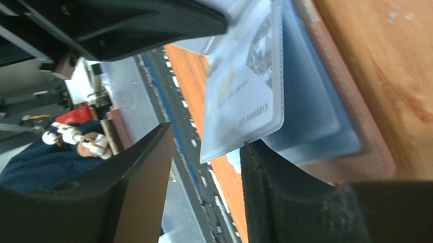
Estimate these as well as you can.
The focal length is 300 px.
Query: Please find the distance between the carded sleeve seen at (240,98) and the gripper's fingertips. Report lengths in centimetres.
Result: 2.8 centimetres
